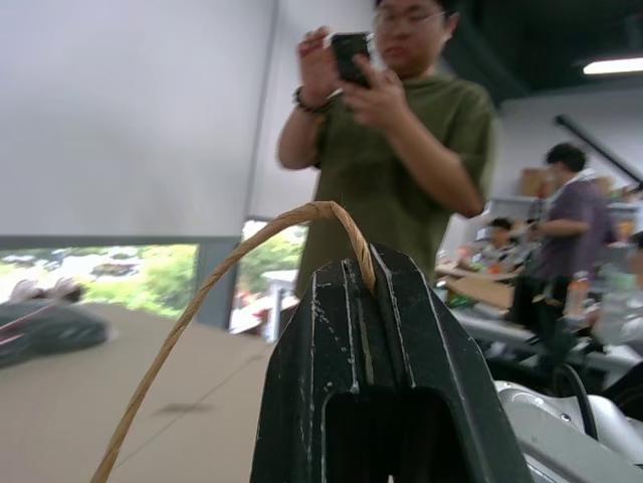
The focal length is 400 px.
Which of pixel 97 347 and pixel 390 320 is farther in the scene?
pixel 97 347

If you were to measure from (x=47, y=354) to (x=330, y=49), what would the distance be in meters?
0.63

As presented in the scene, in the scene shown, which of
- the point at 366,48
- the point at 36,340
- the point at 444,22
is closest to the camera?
the point at 36,340

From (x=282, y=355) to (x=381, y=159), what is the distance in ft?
2.81

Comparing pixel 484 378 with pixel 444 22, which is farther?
pixel 444 22

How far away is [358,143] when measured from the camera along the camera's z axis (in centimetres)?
91.4

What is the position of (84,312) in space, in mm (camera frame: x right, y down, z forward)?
(-349, 106, 577)

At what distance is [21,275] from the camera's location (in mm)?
966

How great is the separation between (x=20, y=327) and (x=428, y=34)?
2.999ft

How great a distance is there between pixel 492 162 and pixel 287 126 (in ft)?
1.51

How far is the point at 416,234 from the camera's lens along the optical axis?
0.89m

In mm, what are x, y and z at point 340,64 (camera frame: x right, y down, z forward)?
(32, -307, 689)

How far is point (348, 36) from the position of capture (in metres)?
0.70

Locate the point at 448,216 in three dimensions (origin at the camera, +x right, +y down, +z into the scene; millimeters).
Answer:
(295, -56, 921)

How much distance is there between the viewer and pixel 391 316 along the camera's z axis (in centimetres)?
6.5

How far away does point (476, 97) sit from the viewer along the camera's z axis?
876mm

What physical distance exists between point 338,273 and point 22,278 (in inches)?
45.84

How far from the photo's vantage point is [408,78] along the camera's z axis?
934 mm

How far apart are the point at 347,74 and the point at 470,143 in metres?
0.33

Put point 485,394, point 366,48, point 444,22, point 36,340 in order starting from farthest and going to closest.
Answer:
point 444,22, point 366,48, point 36,340, point 485,394

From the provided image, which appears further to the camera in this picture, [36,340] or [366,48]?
[366,48]

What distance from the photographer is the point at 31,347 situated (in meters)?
0.48

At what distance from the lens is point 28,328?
0.48 m
